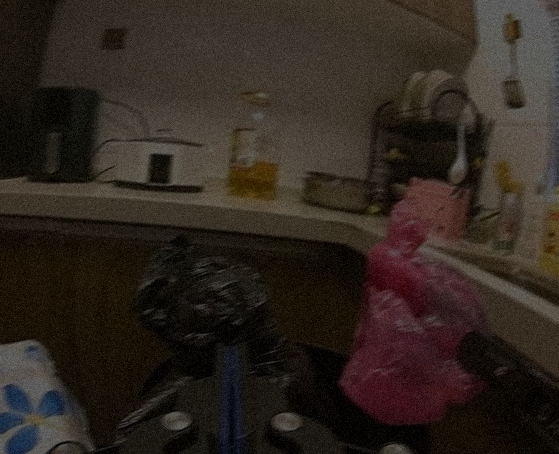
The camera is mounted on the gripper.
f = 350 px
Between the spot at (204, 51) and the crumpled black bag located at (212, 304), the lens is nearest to the crumpled black bag located at (212, 304).
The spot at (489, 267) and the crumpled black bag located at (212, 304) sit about 804 millimetres from each other.
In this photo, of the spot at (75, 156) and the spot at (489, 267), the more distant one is the spot at (75, 156).
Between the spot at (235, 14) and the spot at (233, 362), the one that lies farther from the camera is the spot at (235, 14).
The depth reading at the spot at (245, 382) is 94 millimetres.
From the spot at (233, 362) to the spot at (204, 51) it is 1294 millimetres.
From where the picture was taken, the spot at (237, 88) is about 1217 millimetres away.
